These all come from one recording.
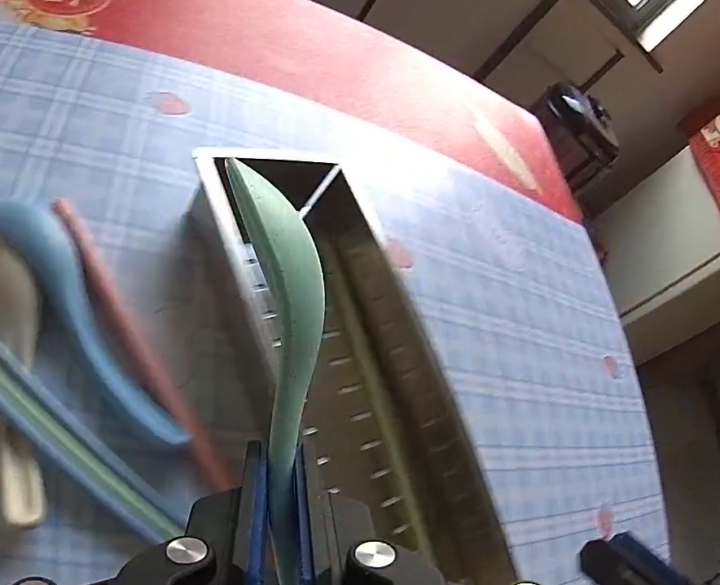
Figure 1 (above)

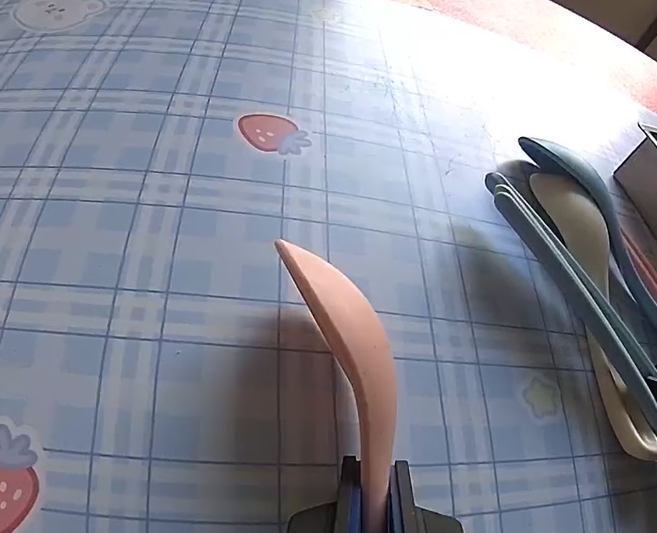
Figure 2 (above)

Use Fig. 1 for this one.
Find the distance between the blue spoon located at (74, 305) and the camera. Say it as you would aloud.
Nineteen centimetres.

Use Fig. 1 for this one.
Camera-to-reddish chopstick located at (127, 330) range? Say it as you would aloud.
Twenty centimetres.

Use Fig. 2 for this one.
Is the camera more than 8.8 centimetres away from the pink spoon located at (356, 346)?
Yep.

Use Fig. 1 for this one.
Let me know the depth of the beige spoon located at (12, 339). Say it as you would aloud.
Seventeen centimetres.

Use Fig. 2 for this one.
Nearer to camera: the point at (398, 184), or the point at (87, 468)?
The point at (87, 468).

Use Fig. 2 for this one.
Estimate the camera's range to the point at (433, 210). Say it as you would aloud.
Nineteen centimetres.

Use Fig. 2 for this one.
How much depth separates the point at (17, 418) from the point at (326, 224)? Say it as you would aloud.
Six centimetres.

